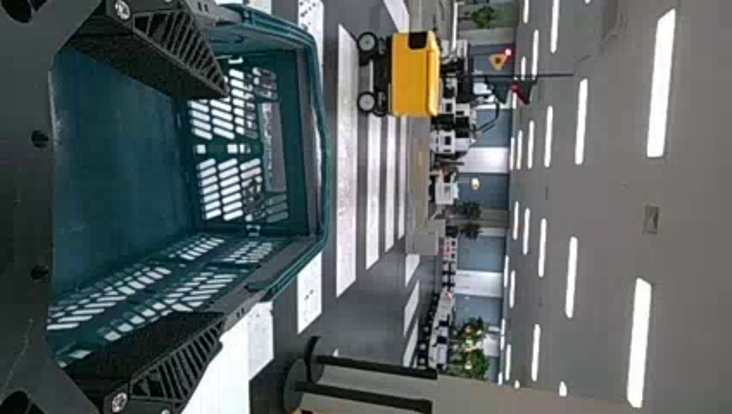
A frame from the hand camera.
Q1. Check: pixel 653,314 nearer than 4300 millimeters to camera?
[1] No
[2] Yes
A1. [2] Yes

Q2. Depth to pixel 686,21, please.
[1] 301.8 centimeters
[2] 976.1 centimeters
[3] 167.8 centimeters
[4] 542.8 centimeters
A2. [1] 301.8 centimeters

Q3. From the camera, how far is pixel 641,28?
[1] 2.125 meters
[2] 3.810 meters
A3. [2] 3.810 meters

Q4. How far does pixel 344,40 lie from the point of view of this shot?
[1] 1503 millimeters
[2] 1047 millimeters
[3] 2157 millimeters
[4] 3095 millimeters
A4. [4] 3095 millimeters

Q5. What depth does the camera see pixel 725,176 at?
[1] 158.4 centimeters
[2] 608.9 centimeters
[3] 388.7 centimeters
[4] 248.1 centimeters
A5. [4] 248.1 centimeters

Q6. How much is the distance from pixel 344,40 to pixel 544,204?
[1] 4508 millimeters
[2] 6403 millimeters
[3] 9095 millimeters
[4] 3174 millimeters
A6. [2] 6403 millimeters

